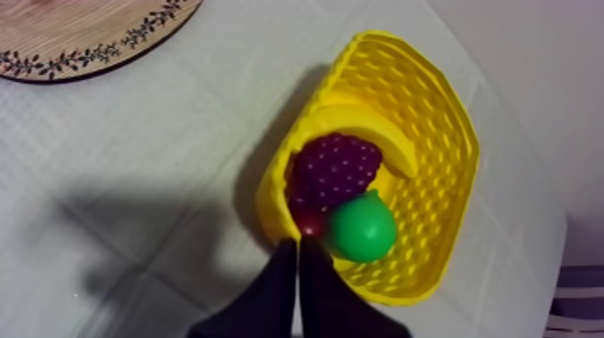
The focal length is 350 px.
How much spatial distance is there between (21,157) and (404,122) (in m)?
0.382

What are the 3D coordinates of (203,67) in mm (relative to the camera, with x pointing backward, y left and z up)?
(-307, 101, 96)

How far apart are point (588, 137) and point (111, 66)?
0.726m

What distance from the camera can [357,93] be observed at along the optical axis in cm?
37.0

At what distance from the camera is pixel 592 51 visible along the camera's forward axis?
0.385 m

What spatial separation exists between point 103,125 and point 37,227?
10.4 cm

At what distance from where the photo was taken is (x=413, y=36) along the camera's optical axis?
457 mm

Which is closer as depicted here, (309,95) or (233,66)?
(233,66)

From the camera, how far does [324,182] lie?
0.301 metres

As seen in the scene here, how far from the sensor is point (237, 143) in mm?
312

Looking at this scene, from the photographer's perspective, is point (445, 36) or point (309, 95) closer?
point (309, 95)

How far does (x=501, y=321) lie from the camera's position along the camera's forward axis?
18.47 inches

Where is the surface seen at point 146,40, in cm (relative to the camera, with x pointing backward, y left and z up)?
(-27.1, 14.7, 11.6)

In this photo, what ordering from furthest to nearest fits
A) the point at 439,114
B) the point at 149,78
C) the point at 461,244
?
the point at 461,244, the point at 439,114, the point at 149,78

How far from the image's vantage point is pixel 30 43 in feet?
0.727

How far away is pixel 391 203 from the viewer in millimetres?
374

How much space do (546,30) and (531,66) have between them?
0.243 feet

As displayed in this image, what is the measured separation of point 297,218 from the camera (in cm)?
30.7

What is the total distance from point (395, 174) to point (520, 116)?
35.7cm

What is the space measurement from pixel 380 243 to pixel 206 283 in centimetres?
15.7

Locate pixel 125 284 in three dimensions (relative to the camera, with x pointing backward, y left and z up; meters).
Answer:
(-0.244, 0.151, -0.093)

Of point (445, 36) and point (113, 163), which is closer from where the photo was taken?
point (113, 163)

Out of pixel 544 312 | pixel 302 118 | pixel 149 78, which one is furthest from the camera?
pixel 544 312
